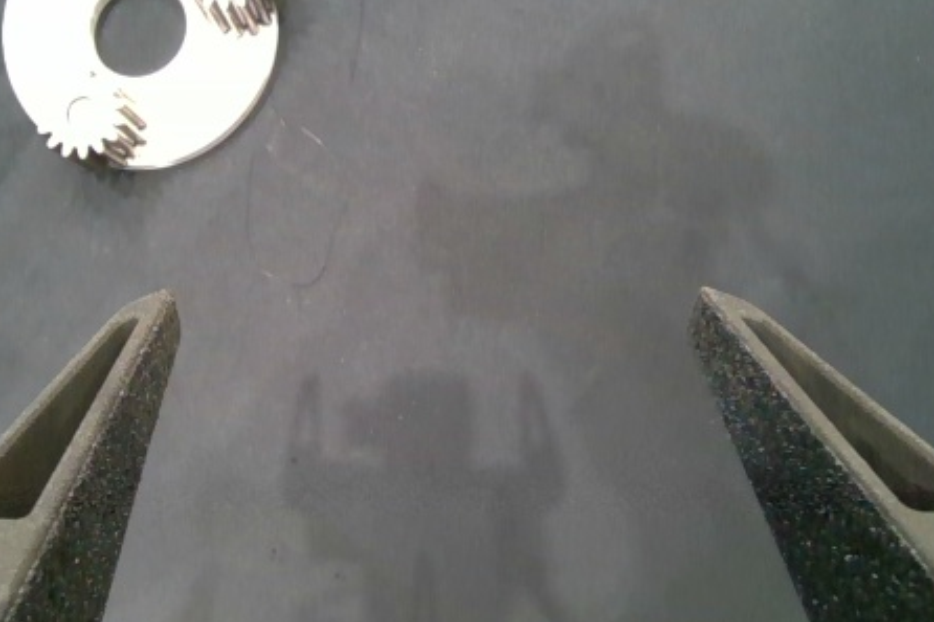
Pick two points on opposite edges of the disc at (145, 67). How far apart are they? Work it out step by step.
Real size ≈ 13.3 cm
Edge pixels: (7, 67), (273, 67)
Size in the image = 273 - 7 = 266 px
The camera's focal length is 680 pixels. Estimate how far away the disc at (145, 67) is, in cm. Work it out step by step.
Depth = focal length * real size / size in the image = 680 * 13.3 / 266 = 34.0 cm
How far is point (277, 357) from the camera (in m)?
0.33
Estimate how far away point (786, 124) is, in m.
0.32
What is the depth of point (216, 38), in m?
0.33
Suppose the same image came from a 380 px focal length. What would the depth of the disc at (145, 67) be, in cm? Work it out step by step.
Depth = focal length * real size / size in the image = 380 * 13.3 / 266 = 19.0 cm
